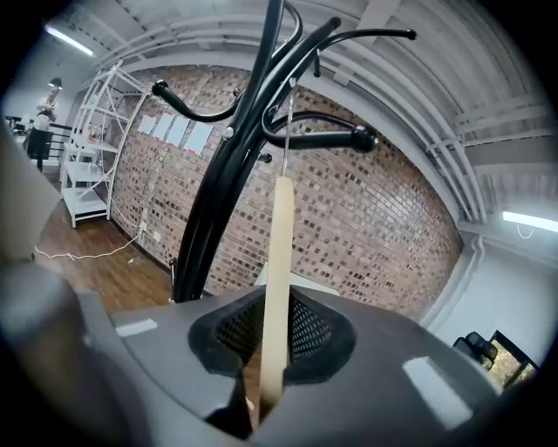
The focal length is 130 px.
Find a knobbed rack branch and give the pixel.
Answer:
(336,137)

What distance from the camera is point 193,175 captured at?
1081mm

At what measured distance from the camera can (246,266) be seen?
1.249 meters

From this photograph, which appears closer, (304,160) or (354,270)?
(304,160)

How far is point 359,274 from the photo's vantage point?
4.094 feet

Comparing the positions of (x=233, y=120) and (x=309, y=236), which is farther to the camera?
(x=309, y=236)

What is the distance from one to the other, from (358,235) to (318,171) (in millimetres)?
715

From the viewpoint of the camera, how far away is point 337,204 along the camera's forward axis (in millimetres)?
1104

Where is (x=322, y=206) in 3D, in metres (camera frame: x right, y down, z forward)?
(0.386, -0.130, 1.112)

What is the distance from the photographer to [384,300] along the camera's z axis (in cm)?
134.1

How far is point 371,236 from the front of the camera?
3.798ft

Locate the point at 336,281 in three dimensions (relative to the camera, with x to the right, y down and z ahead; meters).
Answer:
(0.628, 0.638, 1.262)

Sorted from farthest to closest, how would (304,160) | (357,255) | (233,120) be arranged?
(357,255) → (304,160) → (233,120)

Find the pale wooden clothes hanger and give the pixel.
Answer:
(279,254)

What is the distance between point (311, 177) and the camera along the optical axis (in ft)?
3.491

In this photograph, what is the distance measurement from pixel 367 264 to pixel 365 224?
46.0 centimetres

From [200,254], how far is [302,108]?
1335mm

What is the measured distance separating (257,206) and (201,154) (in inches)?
28.46

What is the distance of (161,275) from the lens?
1.137 m
